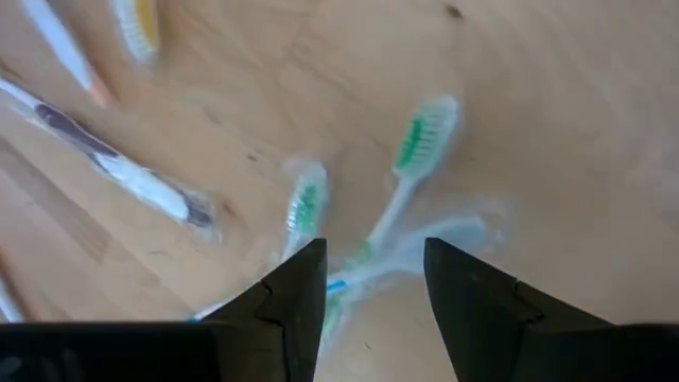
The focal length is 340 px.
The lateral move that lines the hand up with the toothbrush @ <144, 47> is 3.8 inches left.
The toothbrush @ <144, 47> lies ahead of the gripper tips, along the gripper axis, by 2.7 inches.
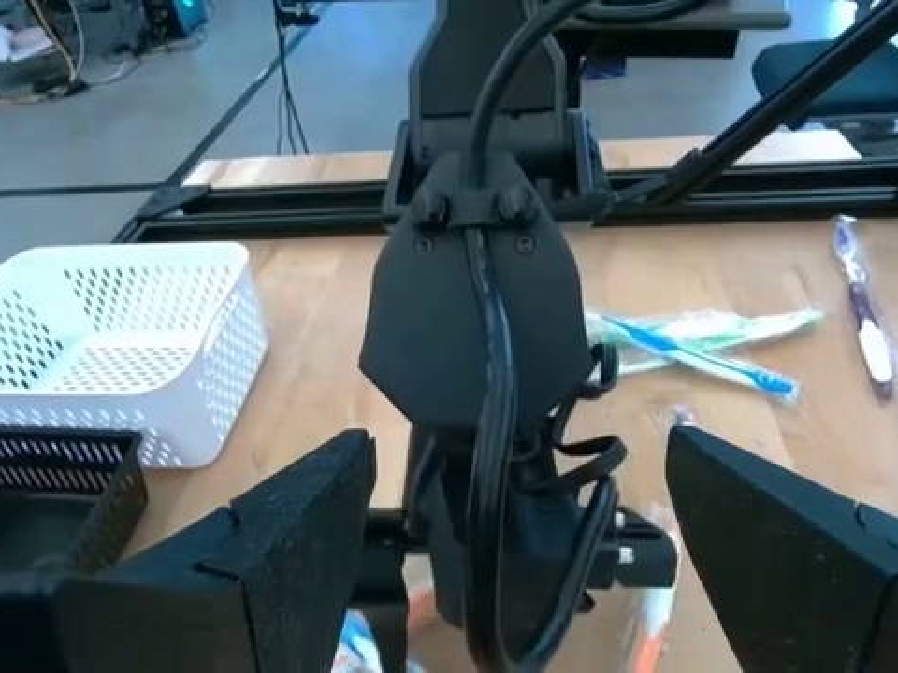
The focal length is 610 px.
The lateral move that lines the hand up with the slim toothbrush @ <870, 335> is 10.8 inches right.
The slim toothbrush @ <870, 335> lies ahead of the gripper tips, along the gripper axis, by 11.7 inches.
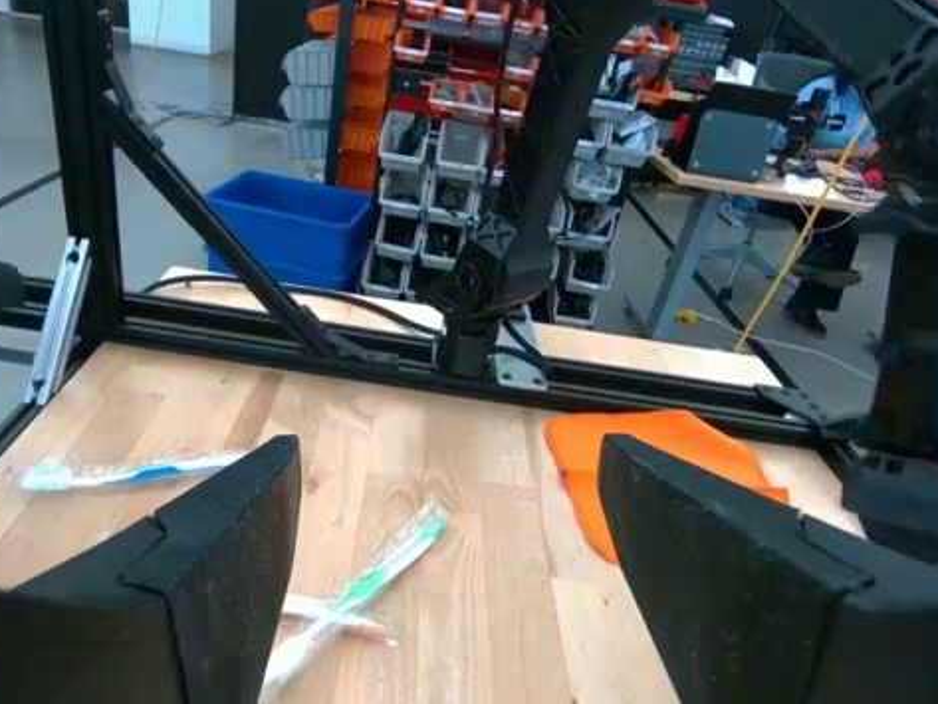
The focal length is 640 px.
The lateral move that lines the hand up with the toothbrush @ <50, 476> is 10.2 inches left.
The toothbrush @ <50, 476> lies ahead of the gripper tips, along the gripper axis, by 12.2 inches.
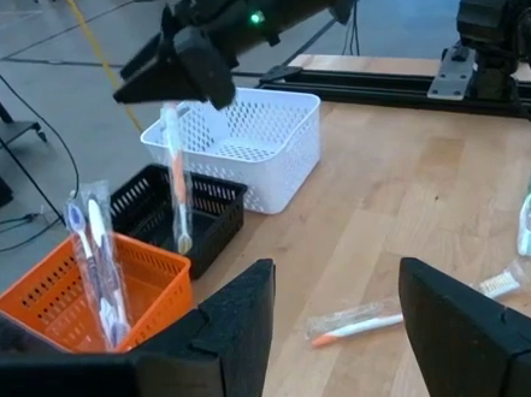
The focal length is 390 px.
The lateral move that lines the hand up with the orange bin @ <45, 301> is 10.2 inches left.
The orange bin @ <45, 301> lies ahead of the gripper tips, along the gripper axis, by 8.9 inches.
